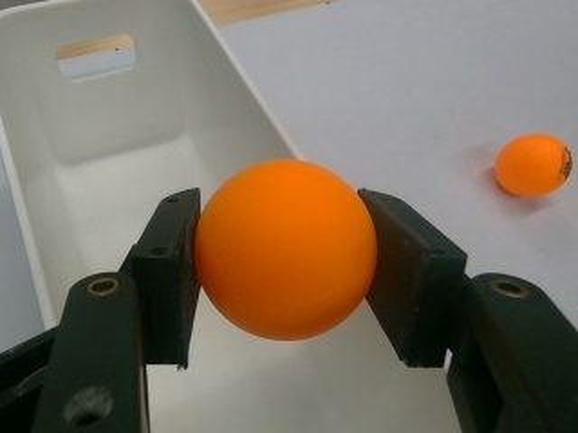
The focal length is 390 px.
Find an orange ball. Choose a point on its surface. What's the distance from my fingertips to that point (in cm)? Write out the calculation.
Where the fingertips would meet: pixel (271, 242), depth ≈ 11.4 cm
Orange ball: pixel (535, 163), depth ≈ 23.8 cm
Ahead = object depth − fingertip depth = 23.8 − 11.4 = 12.4 cm
Right of the fingertips ≈ 17.2 cm
Down from the fingertips ≈ -4.0 cm
Total distance = √(ahead² + right² + down²) = √(12.4² + 17.2² + (-4.0)²) = 21.6 cm
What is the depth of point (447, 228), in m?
0.25
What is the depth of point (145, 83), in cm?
22.7
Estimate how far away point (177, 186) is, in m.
0.24
